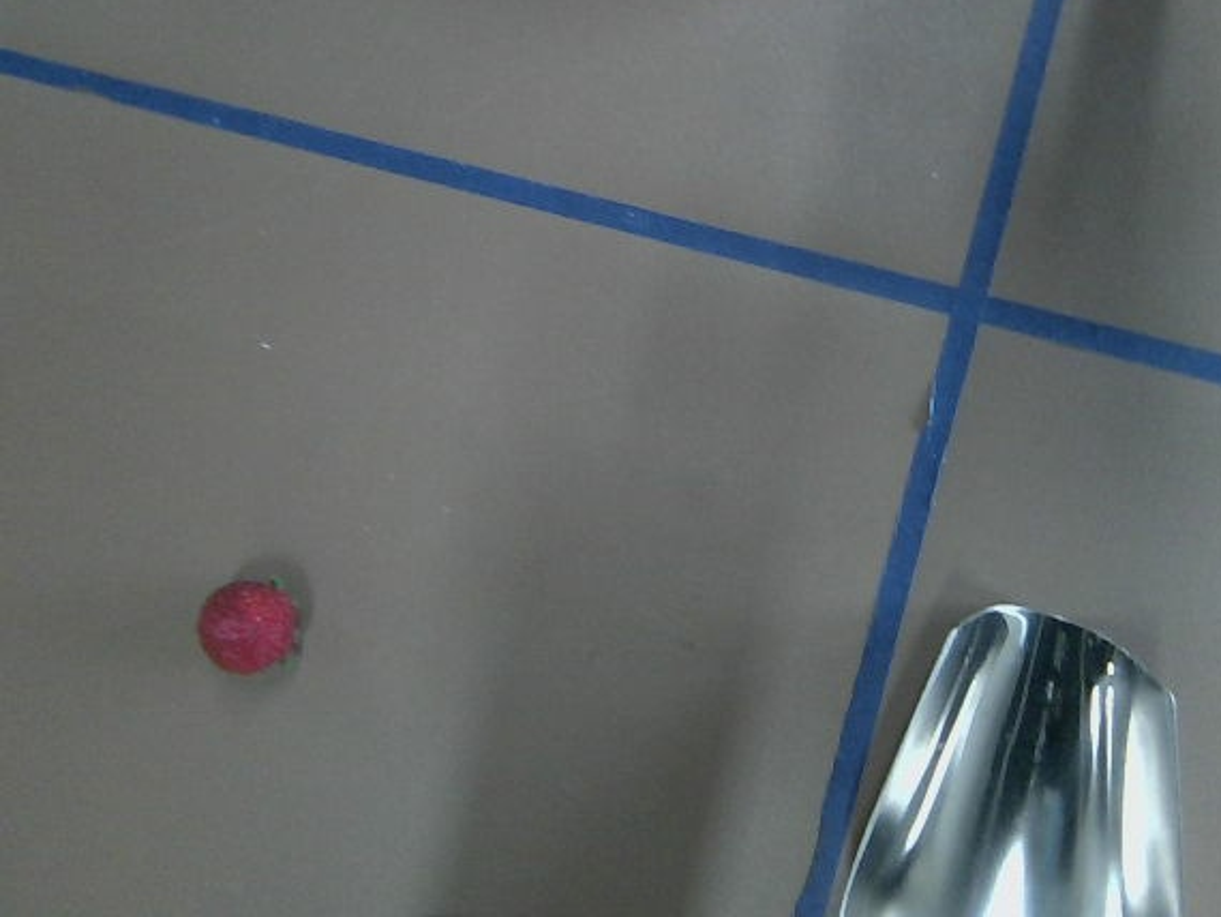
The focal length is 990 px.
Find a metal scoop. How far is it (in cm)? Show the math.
Pixel: (1024, 804)
Opposite edges: (896, 761), (1174, 761)
Apparent span = 1174 - 896 = 278 px
Actual span ≈ 9.1 cm
Distance from the camera = focal length × actual span / apparent span = 990 × 9.1 / 278 = 32.4 cm
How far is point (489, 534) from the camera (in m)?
0.368
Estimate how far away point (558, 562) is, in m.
0.364
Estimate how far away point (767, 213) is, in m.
0.375
